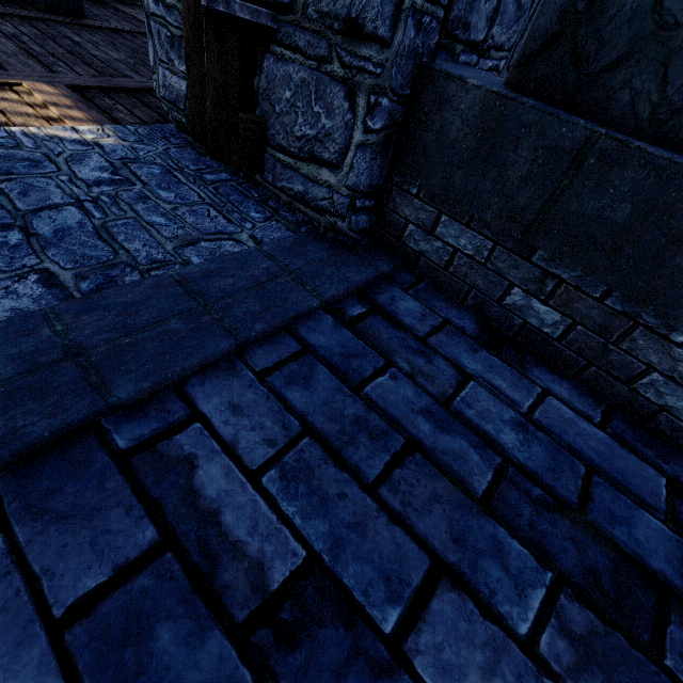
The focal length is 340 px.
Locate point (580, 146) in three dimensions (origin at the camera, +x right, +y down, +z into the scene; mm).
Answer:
(1048, -856, 1501)

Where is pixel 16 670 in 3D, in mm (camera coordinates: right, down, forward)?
(-732, 742, 770)

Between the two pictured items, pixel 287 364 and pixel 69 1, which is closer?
pixel 287 364

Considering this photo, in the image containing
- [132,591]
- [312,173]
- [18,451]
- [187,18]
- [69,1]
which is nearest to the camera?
[132,591]

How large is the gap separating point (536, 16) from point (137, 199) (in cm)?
237

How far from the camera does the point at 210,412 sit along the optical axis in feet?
4.29

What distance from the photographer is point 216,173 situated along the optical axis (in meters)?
2.64

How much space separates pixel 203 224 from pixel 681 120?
2.40 meters

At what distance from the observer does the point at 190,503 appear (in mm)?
1083

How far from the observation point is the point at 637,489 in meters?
1.49

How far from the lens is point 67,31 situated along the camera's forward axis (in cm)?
473

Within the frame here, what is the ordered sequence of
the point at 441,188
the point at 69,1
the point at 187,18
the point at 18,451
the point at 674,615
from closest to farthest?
the point at 18,451, the point at 674,615, the point at 441,188, the point at 187,18, the point at 69,1

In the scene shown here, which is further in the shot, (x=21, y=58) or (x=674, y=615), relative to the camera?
(x=21, y=58)

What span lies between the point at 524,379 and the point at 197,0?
3.07 meters

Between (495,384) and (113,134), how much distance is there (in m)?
3.32

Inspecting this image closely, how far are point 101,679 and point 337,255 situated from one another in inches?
79.2

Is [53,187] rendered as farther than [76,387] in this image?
Yes

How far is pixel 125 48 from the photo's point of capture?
4.79 meters

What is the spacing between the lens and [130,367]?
1308 millimetres

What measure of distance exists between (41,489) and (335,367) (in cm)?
109

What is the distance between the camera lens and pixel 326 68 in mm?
1810

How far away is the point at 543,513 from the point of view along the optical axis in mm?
1336

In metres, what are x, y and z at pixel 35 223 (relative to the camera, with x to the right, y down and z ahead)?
(-1.58, -0.61, 1.77)
